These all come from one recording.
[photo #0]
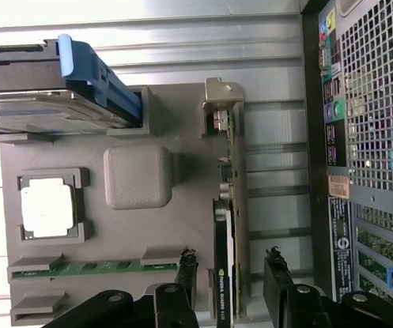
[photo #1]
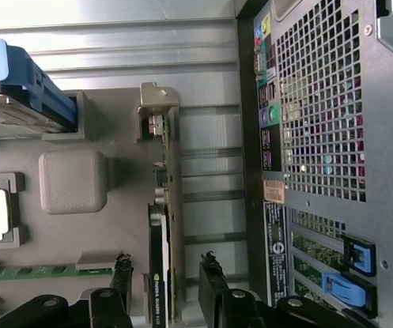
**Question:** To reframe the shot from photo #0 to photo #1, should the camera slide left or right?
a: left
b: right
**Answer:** b

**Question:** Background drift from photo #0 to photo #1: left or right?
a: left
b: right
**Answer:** a

